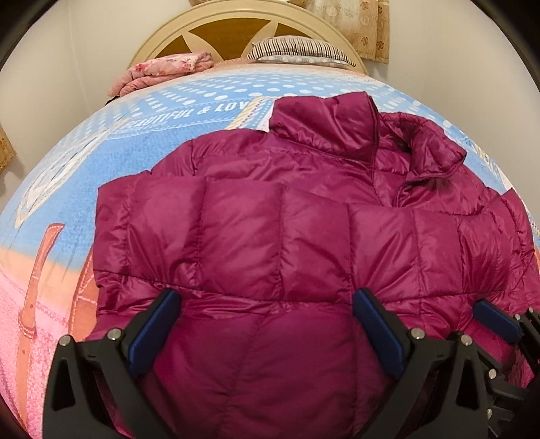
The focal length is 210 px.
Of the spot at column 167, row 149 and the spot at column 295, row 349, the one nearer the lens is the spot at column 295, row 349.
Of the spot at column 380, row 353 and the spot at column 249, row 230, the one in front from the camera's view is the spot at column 380, row 353.
The distance from the camera to the spot at column 344, row 165 comes out to 6.5 inches.
Along the camera's viewing axis, the spot at column 184, row 184 is 4.9 inches out.
Along the camera's viewing axis, the spot at column 277, row 405 is 2.5 inches out.
The direct distance between the spot at column 344, row 165 and the spot at column 277, row 405 works out to 7.0 inches.
distance from the spot at column 380, row 353 to the spot at column 184, row 184 is roughly 5.7 inches
